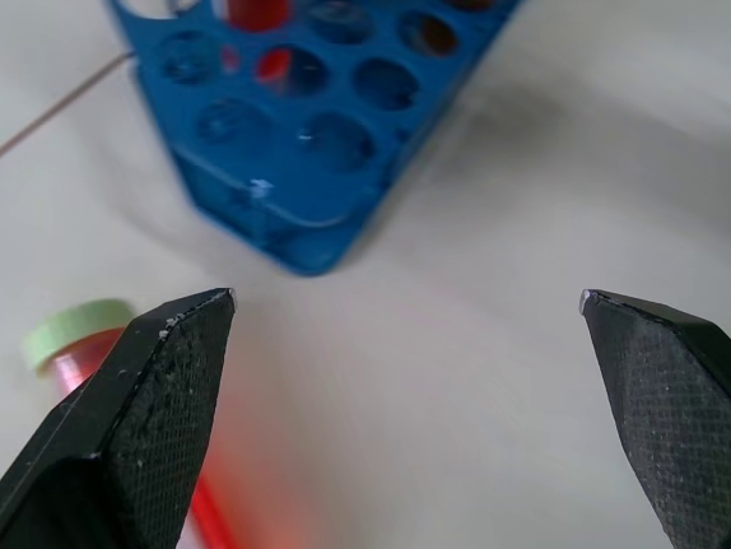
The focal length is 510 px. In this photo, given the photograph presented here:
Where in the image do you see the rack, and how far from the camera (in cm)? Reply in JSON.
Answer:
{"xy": [274, 178], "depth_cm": 16.9}

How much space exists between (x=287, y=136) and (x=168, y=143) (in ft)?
0.14

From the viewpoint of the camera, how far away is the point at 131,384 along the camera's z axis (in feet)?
0.20

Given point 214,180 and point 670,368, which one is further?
point 214,180

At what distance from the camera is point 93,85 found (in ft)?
0.74

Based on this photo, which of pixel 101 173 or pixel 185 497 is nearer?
pixel 185 497

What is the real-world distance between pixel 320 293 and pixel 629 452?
0.13 m

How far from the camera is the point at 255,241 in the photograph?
0.20 metres

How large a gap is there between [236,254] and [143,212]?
4.3 centimetres

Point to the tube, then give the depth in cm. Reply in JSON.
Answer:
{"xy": [79, 348], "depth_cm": 15.4}

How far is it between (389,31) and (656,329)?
0.17 m

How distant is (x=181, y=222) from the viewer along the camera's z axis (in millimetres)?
204

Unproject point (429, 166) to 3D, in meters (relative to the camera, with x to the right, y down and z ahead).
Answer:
(0.030, -0.050, 0.233)

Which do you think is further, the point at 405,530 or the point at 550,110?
the point at 550,110

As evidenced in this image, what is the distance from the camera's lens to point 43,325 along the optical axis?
0.15 metres

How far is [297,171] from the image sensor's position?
17.1 centimetres

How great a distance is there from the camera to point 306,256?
0.20 m

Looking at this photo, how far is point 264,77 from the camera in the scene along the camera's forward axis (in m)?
0.19

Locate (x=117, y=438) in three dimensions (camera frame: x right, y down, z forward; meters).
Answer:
(-0.029, 0.019, 0.058)
